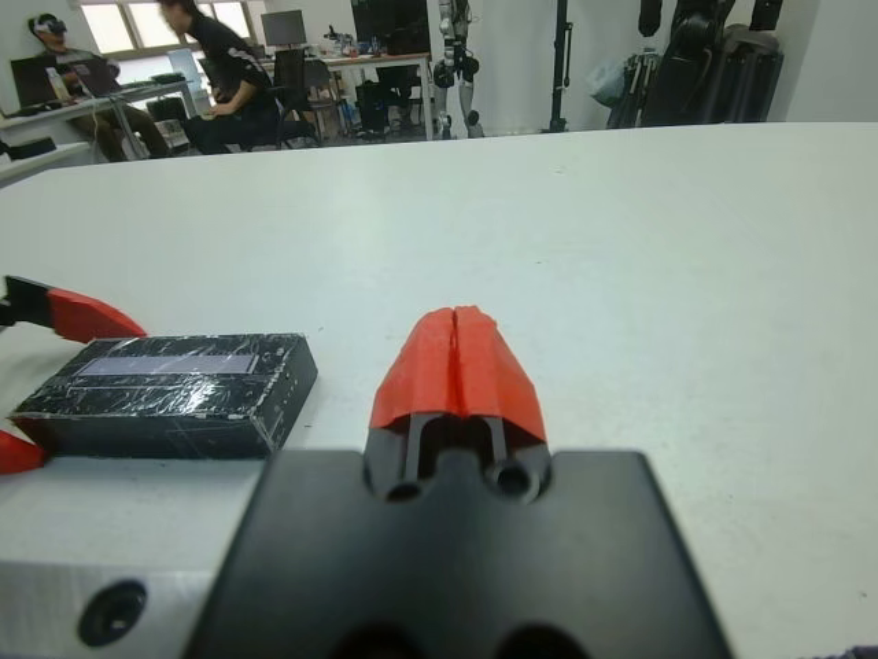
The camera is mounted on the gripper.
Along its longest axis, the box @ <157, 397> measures 4.4 inches.
